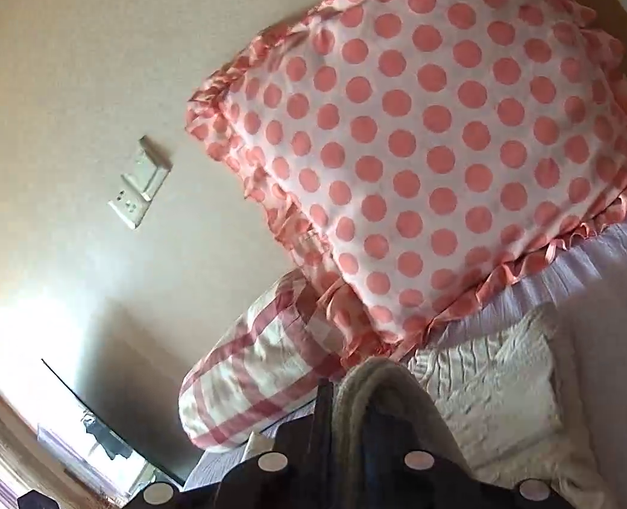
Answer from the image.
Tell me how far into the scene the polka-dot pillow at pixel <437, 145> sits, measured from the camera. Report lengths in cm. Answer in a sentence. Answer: The camera is 33.8 centimeters from the polka-dot pillow at pixel <437, 145>.
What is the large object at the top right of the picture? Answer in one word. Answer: Pillow
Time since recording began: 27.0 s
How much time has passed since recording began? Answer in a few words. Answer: 27.0 seconds
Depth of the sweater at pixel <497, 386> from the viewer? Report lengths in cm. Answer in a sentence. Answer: I'd estimate 26.6 centimeters.
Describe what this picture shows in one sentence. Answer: A tilted view of a bed against a pale wall, with two patterned pillows and a cream knitted item on it, and a dark gripper at the bottom edge.
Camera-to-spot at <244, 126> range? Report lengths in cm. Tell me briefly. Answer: Approximately 43.6 centimeters.
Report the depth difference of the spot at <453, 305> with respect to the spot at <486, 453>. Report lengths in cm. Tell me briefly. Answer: 18.2 centimeters, approximately.
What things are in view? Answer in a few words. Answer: Two pillows, knitted item, bed, wall outlet, gripper
